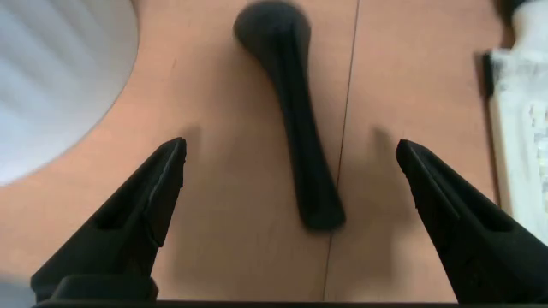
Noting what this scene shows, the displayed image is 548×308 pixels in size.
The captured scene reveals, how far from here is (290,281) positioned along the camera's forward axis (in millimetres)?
145

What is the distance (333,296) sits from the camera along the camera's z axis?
143mm

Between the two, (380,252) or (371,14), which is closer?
(380,252)

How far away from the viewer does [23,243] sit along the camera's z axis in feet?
0.47

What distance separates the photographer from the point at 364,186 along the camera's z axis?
0.547 feet

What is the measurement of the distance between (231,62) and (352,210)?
0.411 feet

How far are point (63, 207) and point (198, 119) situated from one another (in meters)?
0.09

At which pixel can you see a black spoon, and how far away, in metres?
[295, 127], 0.158 metres

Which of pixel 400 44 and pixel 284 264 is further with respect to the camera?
pixel 400 44

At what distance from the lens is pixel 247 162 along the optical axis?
6.58 inches

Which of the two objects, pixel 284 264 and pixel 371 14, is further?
pixel 371 14

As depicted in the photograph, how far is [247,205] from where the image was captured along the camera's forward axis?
0.518 feet

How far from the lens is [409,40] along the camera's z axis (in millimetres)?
217

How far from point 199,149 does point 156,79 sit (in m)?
0.06

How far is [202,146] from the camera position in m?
0.17

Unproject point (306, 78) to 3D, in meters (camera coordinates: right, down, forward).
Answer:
(0.020, -0.045, 0.170)

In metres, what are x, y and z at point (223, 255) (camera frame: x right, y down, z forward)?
(-0.026, 0.054, 0.148)

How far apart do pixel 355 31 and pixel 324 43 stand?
3.0 centimetres
